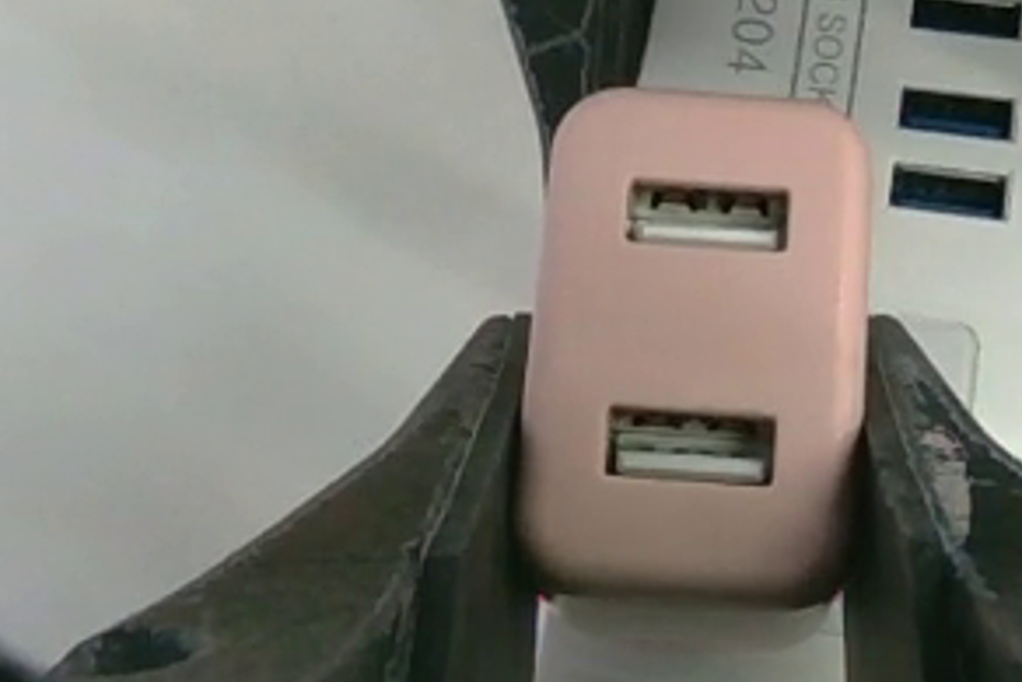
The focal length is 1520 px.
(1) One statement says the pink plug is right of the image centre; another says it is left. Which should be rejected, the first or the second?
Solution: the second
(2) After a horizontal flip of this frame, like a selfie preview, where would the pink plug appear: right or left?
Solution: left
